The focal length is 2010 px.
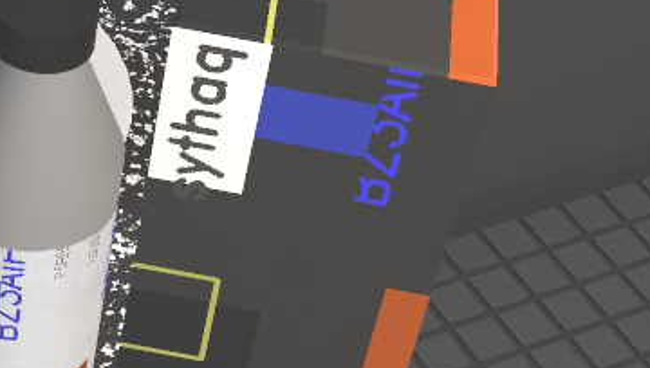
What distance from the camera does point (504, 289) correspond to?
0.724m

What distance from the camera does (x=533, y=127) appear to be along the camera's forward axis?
747mm

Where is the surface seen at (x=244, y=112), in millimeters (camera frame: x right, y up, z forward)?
(-13, 12, 331)

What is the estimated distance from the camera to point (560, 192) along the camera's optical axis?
0.769m

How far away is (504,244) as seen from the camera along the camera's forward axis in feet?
2.431

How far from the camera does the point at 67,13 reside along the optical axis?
0.542 m

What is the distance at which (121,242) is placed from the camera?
2.375 feet

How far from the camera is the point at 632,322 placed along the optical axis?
72.3 cm

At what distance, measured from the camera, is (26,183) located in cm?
55.6
